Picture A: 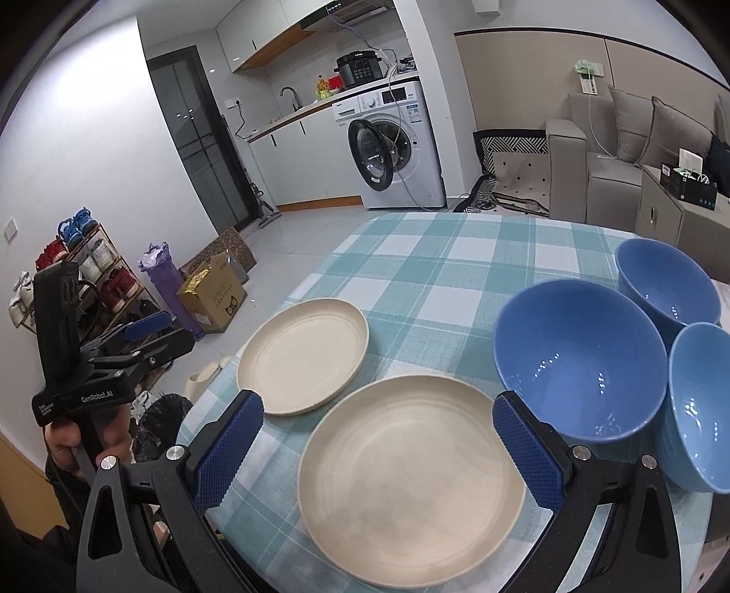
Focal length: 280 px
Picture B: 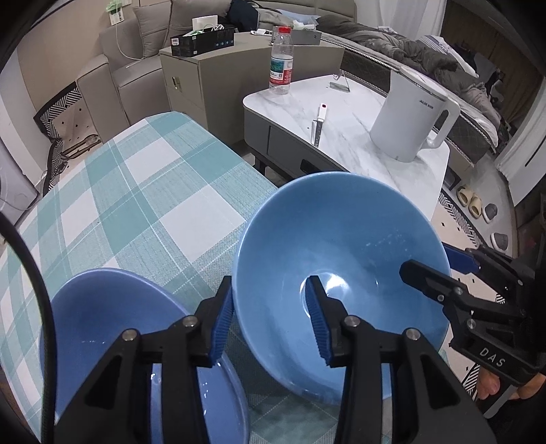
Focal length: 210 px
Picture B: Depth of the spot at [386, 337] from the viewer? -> Depth: 0.07 m.
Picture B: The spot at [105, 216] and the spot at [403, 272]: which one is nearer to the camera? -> The spot at [403, 272], it seems.
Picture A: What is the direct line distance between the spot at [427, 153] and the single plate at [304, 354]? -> I'd say 1.50 m.
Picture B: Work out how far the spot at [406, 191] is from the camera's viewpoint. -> Depth: 0.40 m.
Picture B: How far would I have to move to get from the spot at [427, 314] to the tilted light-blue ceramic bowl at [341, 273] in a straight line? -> I'd say 0.09 m.
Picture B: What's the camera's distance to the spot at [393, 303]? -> It's about 0.16 m away.
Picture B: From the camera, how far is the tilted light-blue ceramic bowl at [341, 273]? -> Roughly 0.19 m.
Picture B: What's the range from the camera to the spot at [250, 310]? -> That's 0.11 m.
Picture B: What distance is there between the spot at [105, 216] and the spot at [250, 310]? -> They're about 0.24 m apart.
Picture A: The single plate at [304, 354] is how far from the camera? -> 0.38 m, roughly.
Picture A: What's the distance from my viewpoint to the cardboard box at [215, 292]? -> About 1.27 m from the camera.
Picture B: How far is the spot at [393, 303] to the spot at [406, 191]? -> It comes to 0.34 m.
